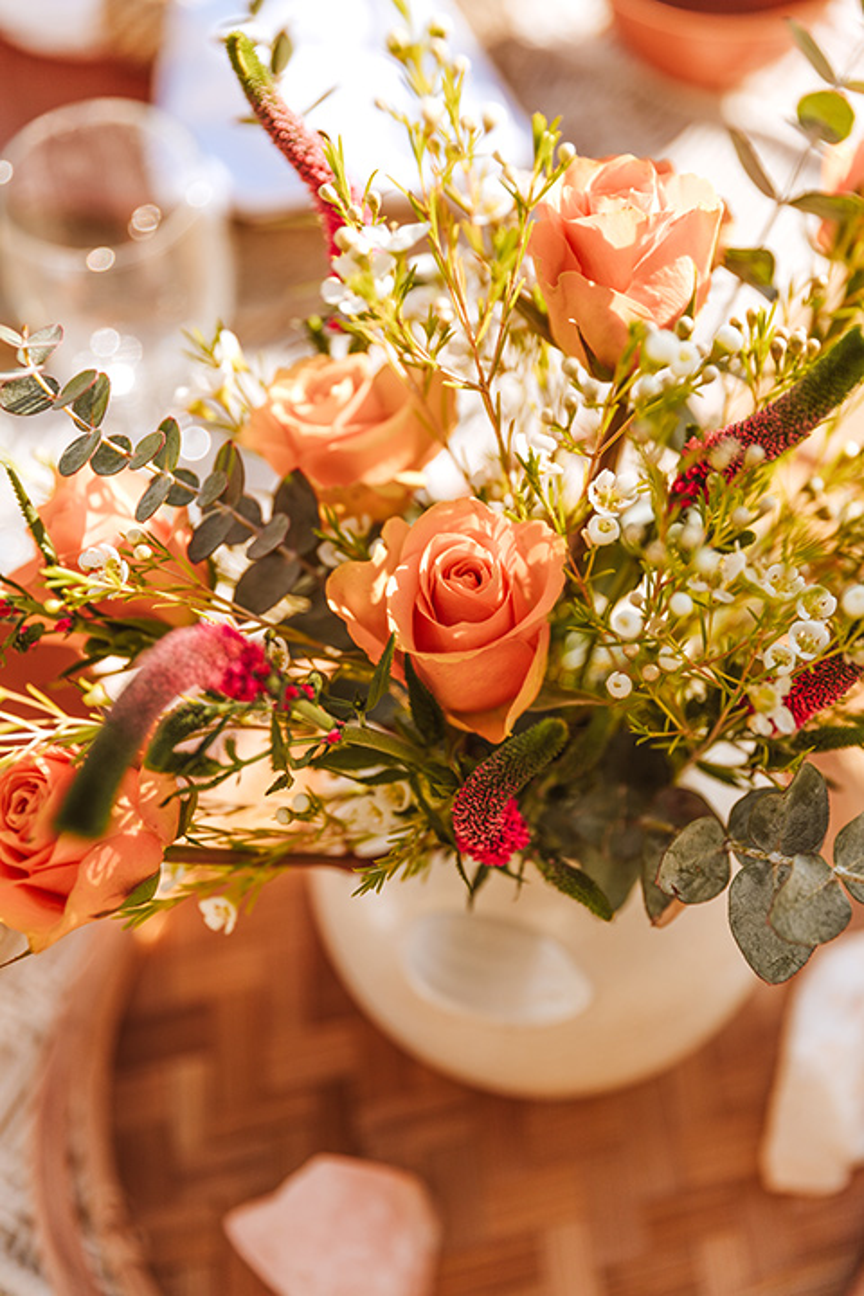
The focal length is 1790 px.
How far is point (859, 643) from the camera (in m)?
0.426
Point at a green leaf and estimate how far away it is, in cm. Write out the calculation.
Pixel: (760, 927)
Endpoints: (740, 870), (782, 980)
Span in pixels = sqrt((782 - 740)^2 + (980 - 870)^2) = 118 px
Real span ≈ 2.8 cm
Distance from the camera = focal length * real span / span in pixels = 1790 * 2.8 / 118 = 42.5 cm
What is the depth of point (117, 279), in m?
0.769
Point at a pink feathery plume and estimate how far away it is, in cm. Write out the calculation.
Pixel: (287, 130)
Endpoints: (231, 33), (339, 252)
Span in pixels = sqrt((339 - 231)^2 + (252 - 33)^2) = 244 px
Real span ≈ 5.8 cm
Distance from the camera = focal length * real span / span in pixels = 1790 * 5.8 / 244 = 42.5 cm
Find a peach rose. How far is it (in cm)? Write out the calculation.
Pixel: (459, 607)
Endpoints: (384, 528), (539, 688)
Span in pixels = sqrt((539 - 384)^2 + (688 - 528)^2) = 223 px
Real span ≈ 5.3 cm
Distance from the camera = focal length * real span / span in pixels = 1790 * 5.3 / 223 = 42.5 cm
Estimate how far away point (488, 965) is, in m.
0.608
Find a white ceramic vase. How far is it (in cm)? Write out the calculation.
Pixel: (528, 980)
Endpoints: (326, 947), (737, 1008)
Span in pixels = sqrt((737 - 326)^2 + (1008 - 947)^2) = 416 px
Real span ≈ 14.1 cm
Distance from the camera = focal length * real span / span in pixels = 1790 * 14.1 / 416 = 60.7 cm
